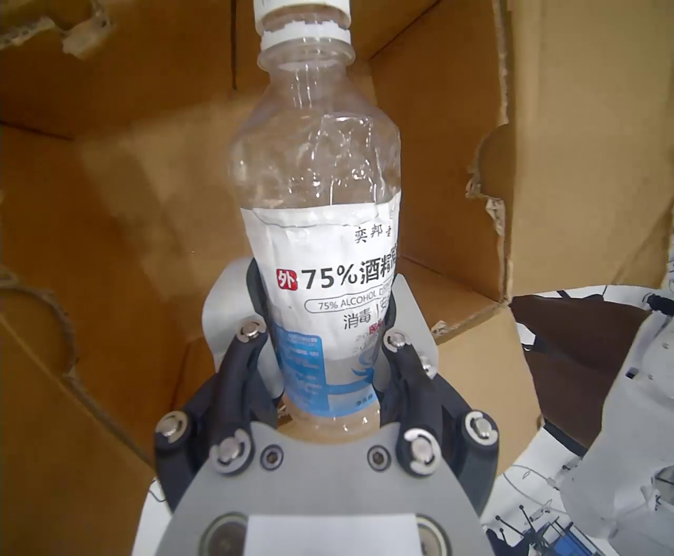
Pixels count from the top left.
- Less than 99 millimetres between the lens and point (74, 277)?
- No
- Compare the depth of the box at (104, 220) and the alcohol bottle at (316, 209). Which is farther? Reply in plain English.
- Ranking the box at (104, 220) and the alcohol bottle at (316, 209) by depth, the farther comes out as the box.
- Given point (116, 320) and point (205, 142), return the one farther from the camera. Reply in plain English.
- Of point (116, 320) and point (205, 142), the camera is farther from point (205, 142).
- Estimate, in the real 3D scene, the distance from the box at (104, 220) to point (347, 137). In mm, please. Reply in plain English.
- The box at (104, 220) and point (347, 137) are 245 millimetres apart.
